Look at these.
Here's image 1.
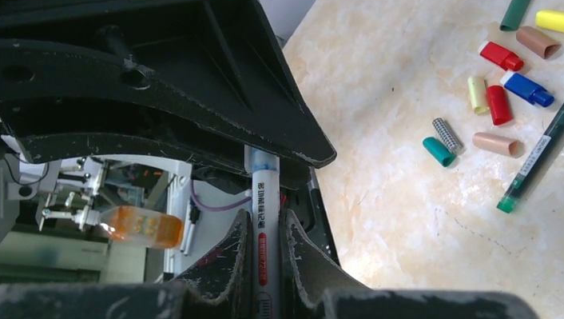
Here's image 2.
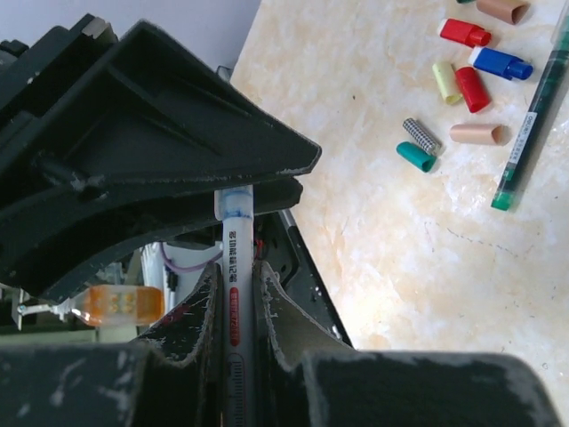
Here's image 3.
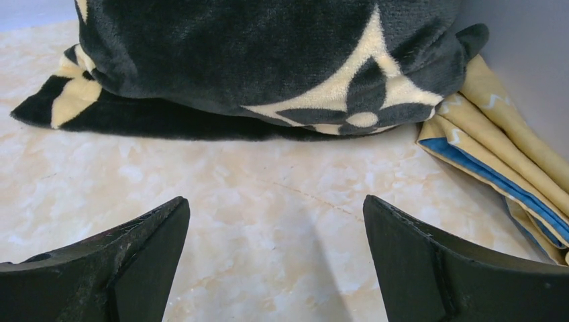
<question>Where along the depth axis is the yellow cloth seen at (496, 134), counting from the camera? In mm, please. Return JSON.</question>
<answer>{"answer_mm": 229}</answer>
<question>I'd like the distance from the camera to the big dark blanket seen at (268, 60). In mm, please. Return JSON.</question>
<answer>{"answer_mm": 190}</answer>
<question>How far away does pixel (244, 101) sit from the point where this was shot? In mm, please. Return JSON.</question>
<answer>{"answer_mm": 219}</answer>
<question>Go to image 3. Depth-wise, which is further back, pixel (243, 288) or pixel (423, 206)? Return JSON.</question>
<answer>{"answer": "pixel (423, 206)"}</answer>
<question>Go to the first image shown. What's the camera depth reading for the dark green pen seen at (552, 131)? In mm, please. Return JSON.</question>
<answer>{"answer_mm": 231}</answer>
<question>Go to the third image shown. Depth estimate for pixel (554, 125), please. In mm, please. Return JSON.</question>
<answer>{"answer_mm": 255}</answer>
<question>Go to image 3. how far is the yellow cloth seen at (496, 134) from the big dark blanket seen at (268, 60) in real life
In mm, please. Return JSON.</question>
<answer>{"answer_mm": 189}</answer>
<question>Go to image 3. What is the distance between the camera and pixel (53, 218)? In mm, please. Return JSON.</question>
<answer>{"answer_mm": 232}</answer>
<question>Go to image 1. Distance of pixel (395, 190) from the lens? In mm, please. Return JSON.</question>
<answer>{"answer_mm": 339}</answer>
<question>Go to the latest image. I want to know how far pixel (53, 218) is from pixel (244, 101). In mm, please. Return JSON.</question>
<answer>{"answer_mm": 182}</answer>
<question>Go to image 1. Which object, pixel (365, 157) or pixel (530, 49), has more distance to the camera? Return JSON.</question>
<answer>{"answer": "pixel (365, 157)"}</answer>
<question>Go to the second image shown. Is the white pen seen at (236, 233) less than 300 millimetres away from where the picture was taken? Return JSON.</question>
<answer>{"answer": true}</answer>
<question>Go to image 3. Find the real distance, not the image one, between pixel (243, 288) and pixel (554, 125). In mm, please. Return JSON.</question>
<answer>{"answer_mm": 300}</answer>
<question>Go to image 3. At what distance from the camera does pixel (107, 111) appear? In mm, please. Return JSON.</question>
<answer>{"answer_mm": 289}</answer>
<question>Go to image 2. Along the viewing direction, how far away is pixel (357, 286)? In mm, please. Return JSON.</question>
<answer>{"answer_mm": 351}</answer>
